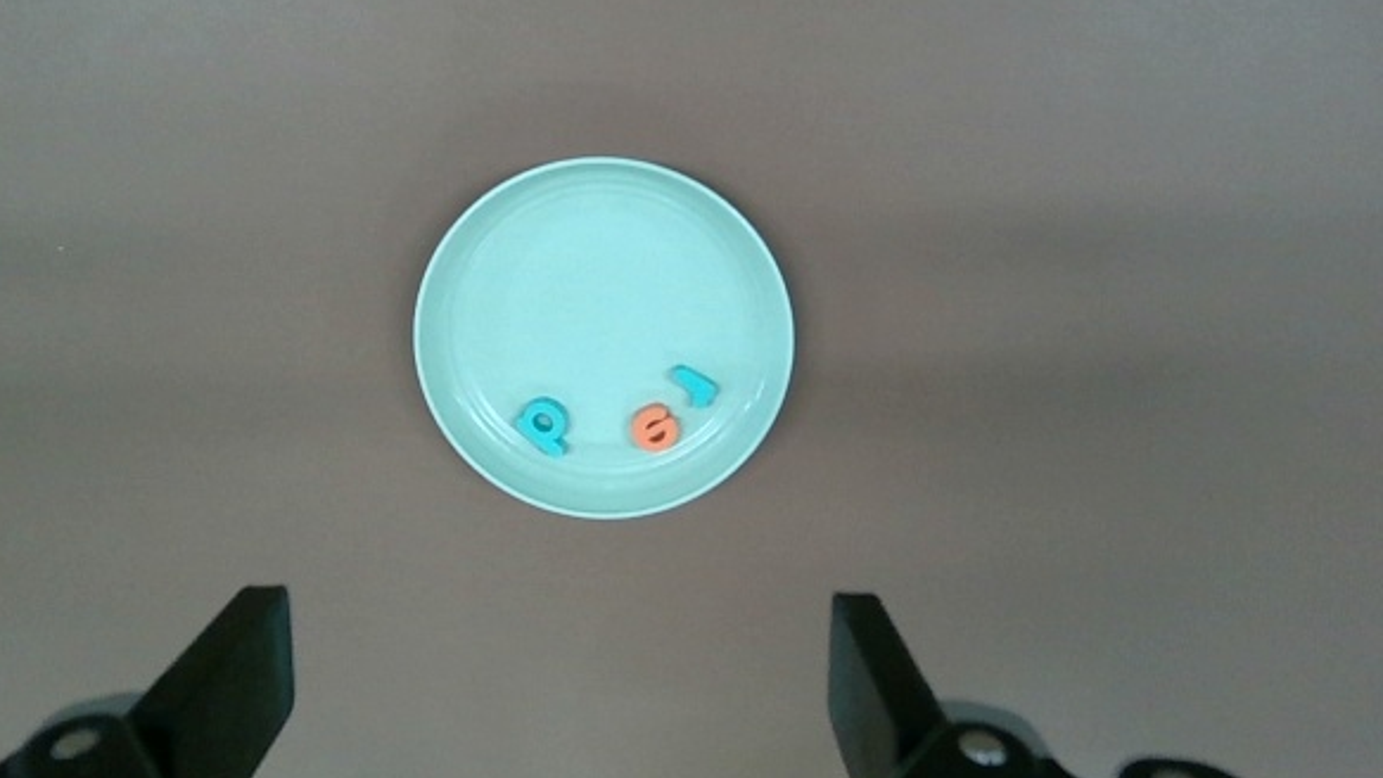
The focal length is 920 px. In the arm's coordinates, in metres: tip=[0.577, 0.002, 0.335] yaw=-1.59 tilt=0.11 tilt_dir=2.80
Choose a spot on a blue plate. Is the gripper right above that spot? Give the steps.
Blue plate: at (606, 311)
Where the gripper would land: (623, 257)
Error right in the image ≈ -0.009 m
Error up in the image ≈ -0.030 m
Image right, in the arm's axes = (cos(yaw), sin(yaw)) = (cos(-1.59), sin(-1.59)) = (-0.019, -1.000)
Image up, in the arm's axes = (-sin(yaw), cos(yaw)) = (1.000, -0.019)
Move = error right · image right + error up · image up = -0.009 · (-0.019, -1.000) + (-0.030) · (1.000, -0.019) = (-0.030, 0.010) m
Target = tip + move = (0.577, 0.002) + (-0.030, 0.010) = (0.547, 0.012) m
Length of the move = √((-0.030)² + 0.010²) = 0.032 m
Lined up (within 0.02 m)? 0.032 ≥ 0.02, so no
